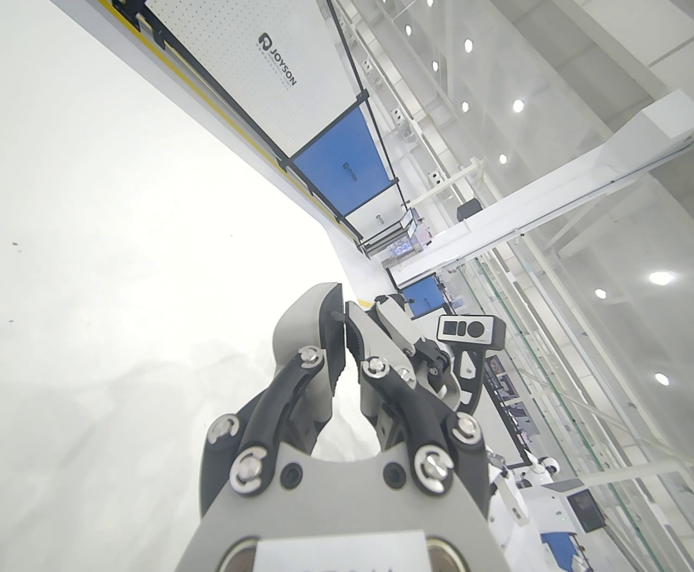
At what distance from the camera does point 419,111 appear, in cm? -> 506.6 cm
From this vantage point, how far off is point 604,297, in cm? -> 361.2 cm
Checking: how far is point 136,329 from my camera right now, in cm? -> 18.2 cm
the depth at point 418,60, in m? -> 4.731 m
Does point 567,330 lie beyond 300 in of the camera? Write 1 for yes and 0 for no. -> 0
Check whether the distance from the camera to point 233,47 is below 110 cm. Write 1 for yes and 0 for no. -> 0
